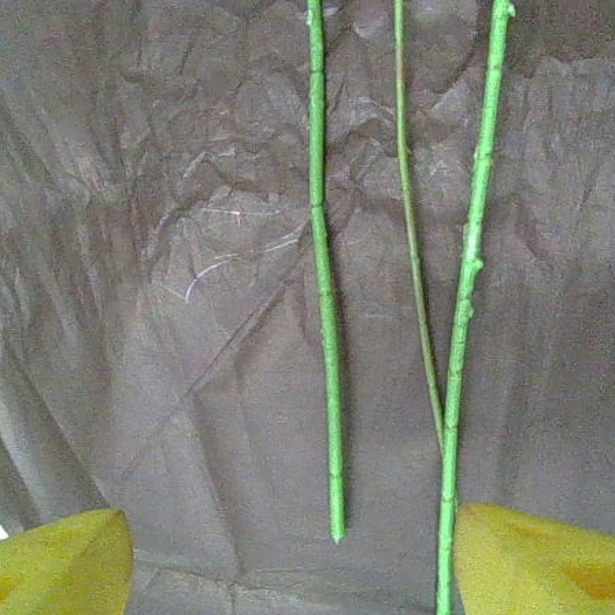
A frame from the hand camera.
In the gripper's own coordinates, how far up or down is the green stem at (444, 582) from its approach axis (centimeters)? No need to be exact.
Down: 12 centimeters.
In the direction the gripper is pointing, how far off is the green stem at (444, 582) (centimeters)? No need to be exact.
Roughly 8 centimeters.
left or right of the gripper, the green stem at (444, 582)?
Right.
